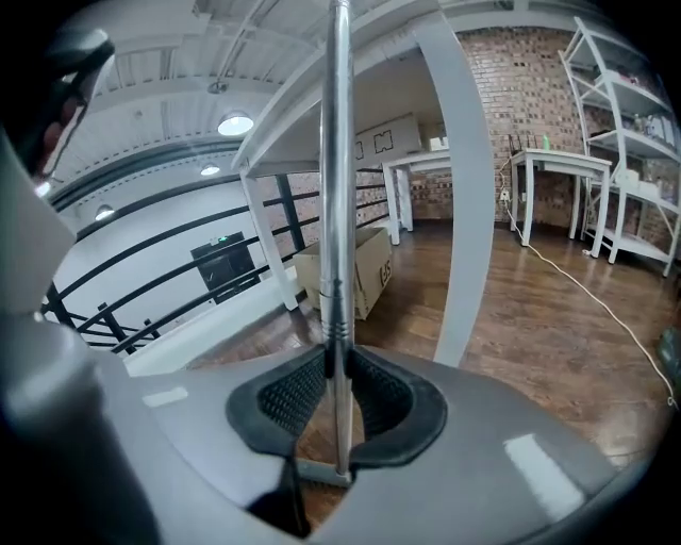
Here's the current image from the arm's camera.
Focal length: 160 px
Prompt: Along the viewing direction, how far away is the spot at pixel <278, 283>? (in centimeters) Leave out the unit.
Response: 74.0

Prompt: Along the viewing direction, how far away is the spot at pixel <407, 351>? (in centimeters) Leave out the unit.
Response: 47.0

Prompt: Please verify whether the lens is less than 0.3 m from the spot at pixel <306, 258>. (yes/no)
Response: No

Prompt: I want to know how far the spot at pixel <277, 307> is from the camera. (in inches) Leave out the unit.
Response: 33.9

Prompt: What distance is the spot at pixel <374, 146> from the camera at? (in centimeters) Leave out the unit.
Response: 50.8

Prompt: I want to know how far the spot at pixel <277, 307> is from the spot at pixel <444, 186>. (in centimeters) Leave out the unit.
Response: 196.7

